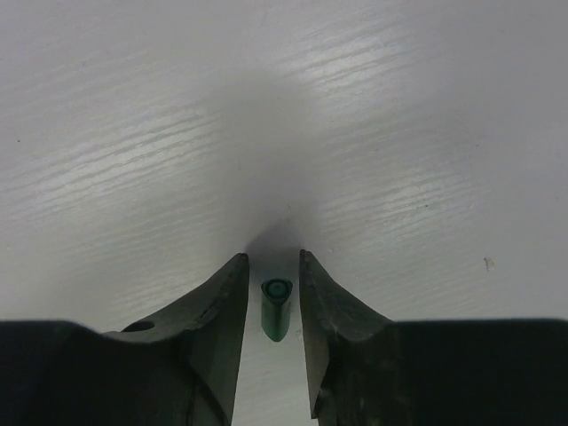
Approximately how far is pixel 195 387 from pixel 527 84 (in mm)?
160

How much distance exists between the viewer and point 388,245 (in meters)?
0.156

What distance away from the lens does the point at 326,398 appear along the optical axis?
0.064 meters

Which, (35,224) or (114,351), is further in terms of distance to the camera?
(35,224)

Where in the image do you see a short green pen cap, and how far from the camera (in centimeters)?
(276,308), 14.5 centimeters

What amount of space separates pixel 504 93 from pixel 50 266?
203 millimetres

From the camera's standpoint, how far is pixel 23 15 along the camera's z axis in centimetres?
12.3

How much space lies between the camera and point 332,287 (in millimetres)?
102

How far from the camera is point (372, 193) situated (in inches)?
5.85

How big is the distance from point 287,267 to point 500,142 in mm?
104

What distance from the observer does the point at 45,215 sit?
14.4 cm

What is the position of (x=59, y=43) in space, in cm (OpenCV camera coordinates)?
(-8.2, -6.3, 12.6)

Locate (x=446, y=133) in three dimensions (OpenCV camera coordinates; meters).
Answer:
(0.066, -0.034, 0.143)

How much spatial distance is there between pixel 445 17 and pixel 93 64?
133 millimetres

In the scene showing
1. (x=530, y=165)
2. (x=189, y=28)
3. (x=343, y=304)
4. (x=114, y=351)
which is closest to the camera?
(x=114, y=351)

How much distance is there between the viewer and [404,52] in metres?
0.133

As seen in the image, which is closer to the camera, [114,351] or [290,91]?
[114,351]

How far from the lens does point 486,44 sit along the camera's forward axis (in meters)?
0.134
